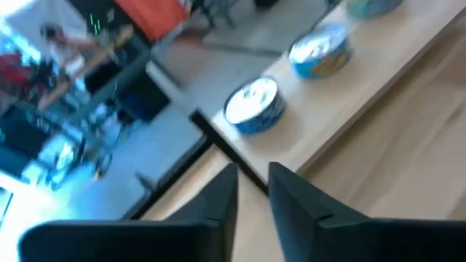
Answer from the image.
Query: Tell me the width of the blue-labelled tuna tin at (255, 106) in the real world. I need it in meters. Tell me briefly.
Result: Roughly 0.078 metres.
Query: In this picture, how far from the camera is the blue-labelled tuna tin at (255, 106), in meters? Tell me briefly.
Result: Roughly 0.317 metres from the viewpoint.
